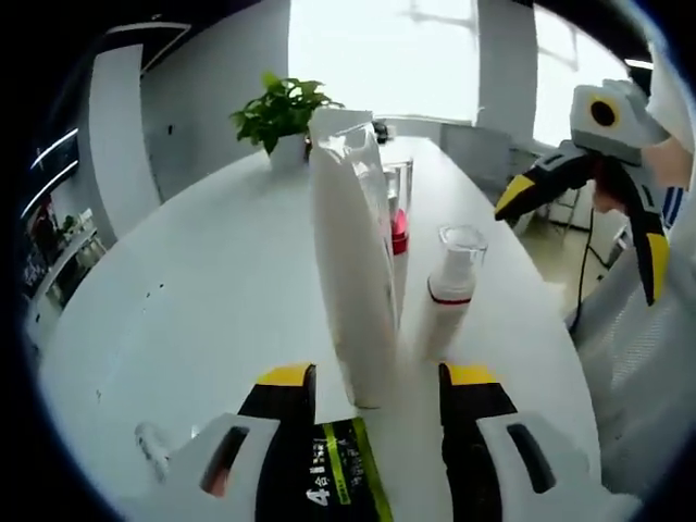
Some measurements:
the potted plant at 281,114 depth value (millimeters): 544
the white table at 218,283 depth (millimeters): 271
sensor-to-spot at pixel 551,367 distance (millimeters): 167
range to the spot at pixel 212,352 (millimeters): 188
the spot at pixel 383,114 distance from viewpoint (millimeters): 1684
